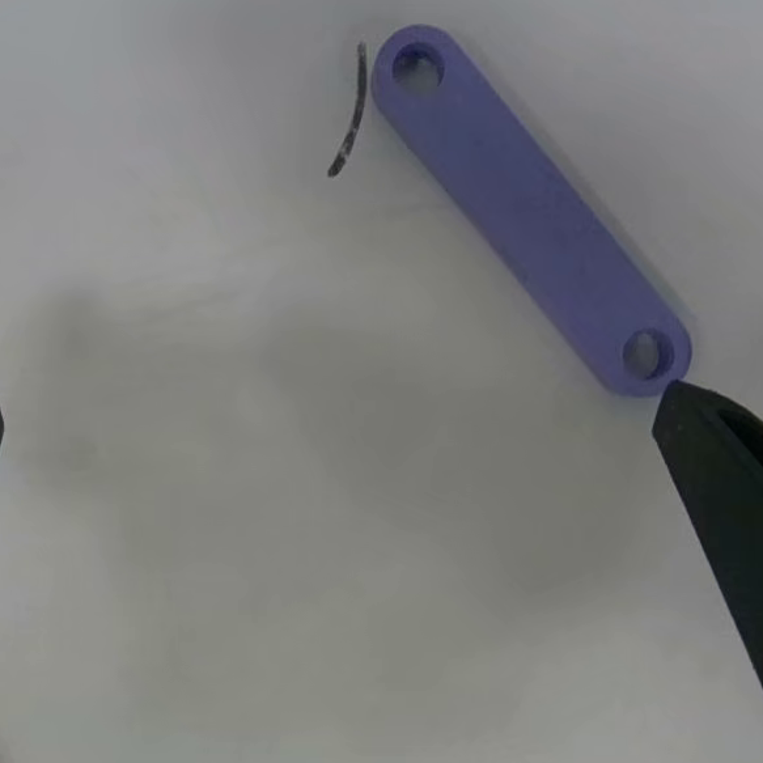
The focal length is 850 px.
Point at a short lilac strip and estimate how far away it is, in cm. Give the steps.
Pixel: (529, 211)
Edge pixels: (490, 245), (568, 180)
Size in the image = sqrt((568 - 490)**2 + (245 - 180)**2) = 102 px
Real size ~ 1.9 cm
Depth = focal length * real size / size in the image = 850 * 1.9 / 102 = 15.8 cm
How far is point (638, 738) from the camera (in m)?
0.18
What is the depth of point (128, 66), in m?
0.17
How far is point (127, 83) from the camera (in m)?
0.17
